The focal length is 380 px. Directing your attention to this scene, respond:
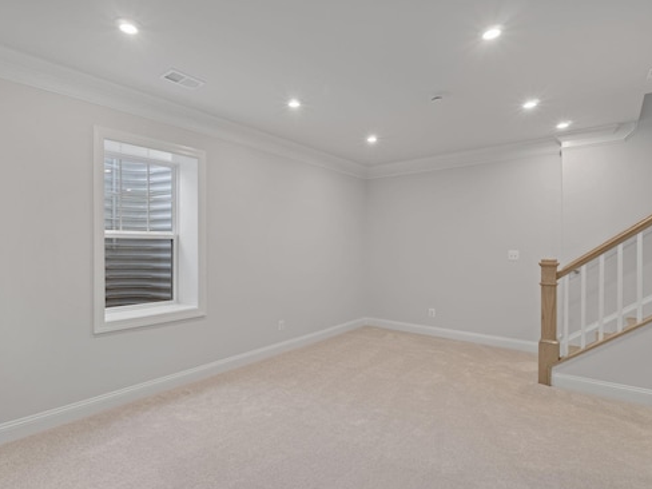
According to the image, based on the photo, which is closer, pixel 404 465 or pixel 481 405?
pixel 404 465

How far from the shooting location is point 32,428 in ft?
7.79

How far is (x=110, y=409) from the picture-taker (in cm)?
278

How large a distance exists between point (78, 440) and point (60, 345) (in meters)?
0.65

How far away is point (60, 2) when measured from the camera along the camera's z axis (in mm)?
1847

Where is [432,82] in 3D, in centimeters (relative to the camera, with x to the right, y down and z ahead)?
(78, -120, 290)

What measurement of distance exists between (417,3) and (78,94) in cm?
234

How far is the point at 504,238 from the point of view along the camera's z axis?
4864mm

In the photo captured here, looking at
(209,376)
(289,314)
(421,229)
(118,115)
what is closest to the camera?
(118,115)

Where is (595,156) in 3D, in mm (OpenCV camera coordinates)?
(2834, -922, 4228)

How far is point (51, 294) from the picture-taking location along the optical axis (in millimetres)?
2495

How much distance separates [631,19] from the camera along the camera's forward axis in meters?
2.17

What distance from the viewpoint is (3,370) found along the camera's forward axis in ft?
7.46

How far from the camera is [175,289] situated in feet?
11.8

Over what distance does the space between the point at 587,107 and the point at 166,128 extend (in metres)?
3.70

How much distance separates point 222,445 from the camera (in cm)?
231

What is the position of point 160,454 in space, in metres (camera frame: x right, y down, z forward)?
(-0.98, 1.25, 2.18)

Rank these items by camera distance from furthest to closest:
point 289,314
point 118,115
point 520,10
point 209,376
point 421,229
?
1. point 421,229
2. point 289,314
3. point 209,376
4. point 118,115
5. point 520,10

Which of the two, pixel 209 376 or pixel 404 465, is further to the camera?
pixel 209 376

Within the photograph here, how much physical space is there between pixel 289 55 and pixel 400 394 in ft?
8.93

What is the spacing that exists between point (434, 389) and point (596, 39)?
2734mm

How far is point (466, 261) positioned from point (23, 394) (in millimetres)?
4787

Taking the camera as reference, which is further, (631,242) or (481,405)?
(631,242)
